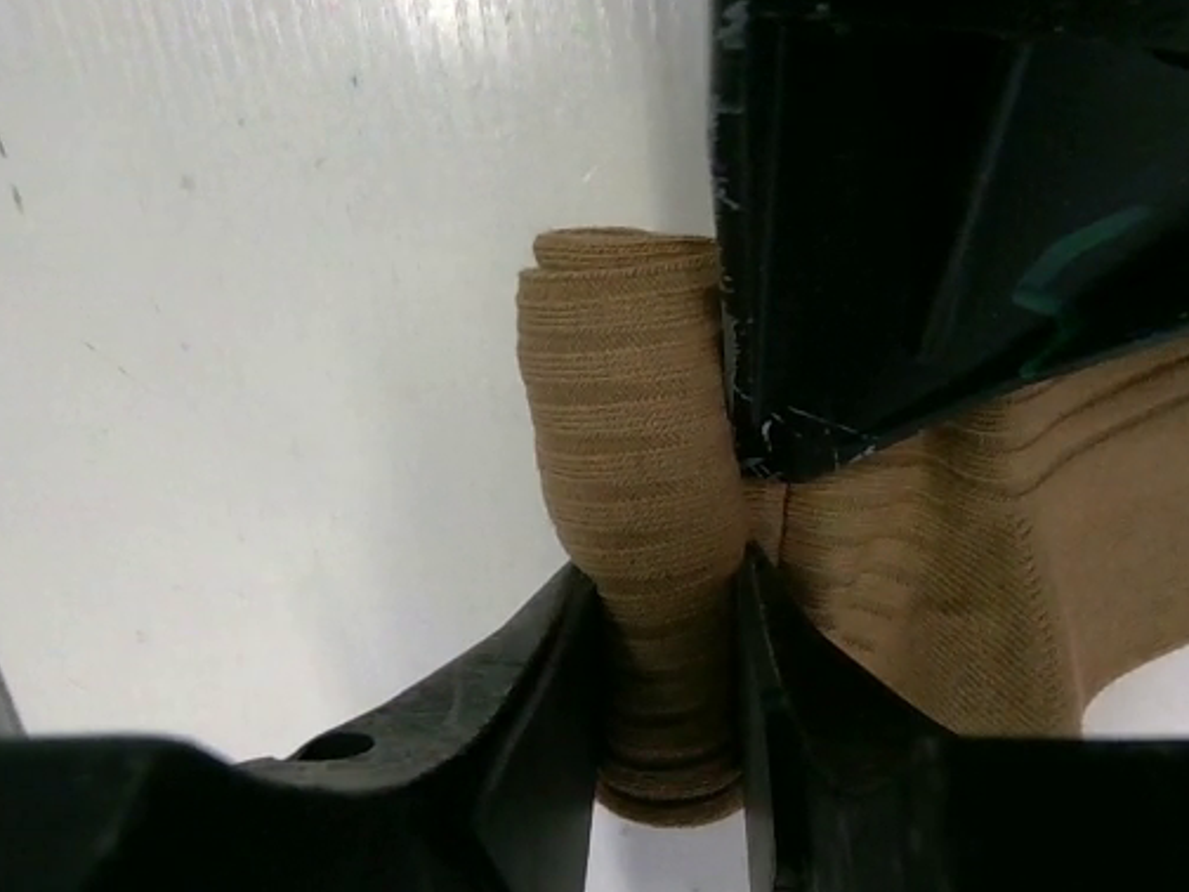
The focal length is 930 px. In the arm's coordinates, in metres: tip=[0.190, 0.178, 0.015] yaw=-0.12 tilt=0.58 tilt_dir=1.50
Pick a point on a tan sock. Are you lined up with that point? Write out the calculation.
Tan sock: at (626, 435)
Where the gripper would land: (670, 570)
Error right in the picture ≈ -0.003 m
Error up in the picture ≈ 0.029 m
Picture right, in the arm's axes = (cos(yaw), sin(yaw)) = (cos(-0.12), sin(-0.12)) = (0.993, -0.120)
Picture up, in the arm's axes = (-sin(yaw), cos(yaw)) = (0.120, 0.993)
Move = error right × picture right + error up × picture up = -0.003 × (0.993, -0.120) + 0.029 × (0.120, 0.993) = (0.001, 0.029) m
New position = tip + move = (0.190, 0.178) + (0.001, 0.029) = (0.191, 0.207) m
Length of the move = √(0.001² + 0.029²) = 0.029 m
Lined up (within 0.02 m)? 0.029 ≥ 0.02, so no
